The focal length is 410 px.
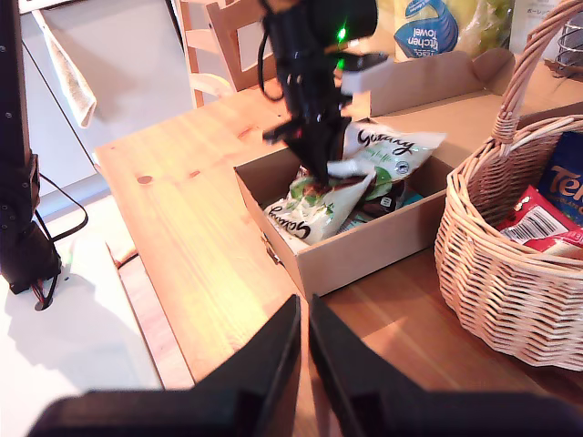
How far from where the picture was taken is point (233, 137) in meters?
0.746

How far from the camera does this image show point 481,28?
680mm

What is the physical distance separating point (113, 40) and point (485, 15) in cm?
155.1

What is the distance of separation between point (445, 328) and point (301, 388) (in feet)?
0.456

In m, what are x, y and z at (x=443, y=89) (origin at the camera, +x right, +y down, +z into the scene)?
(0.212, -0.192, 0.605)

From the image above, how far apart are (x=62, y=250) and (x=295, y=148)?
34.7 centimetres

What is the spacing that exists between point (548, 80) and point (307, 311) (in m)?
0.599

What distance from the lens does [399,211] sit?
0.402 metres

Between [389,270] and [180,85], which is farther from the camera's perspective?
[180,85]

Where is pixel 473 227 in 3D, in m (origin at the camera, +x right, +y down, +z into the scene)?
(0.126, 0.005, 0.297)

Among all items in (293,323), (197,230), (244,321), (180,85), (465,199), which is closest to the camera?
(293,323)

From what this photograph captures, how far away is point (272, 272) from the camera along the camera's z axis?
1.522 feet

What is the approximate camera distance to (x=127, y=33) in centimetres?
172.7

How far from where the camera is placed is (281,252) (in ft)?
1.449

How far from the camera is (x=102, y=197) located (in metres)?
2.096

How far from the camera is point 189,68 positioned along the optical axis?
135.2 cm

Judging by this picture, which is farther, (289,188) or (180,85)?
(180,85)
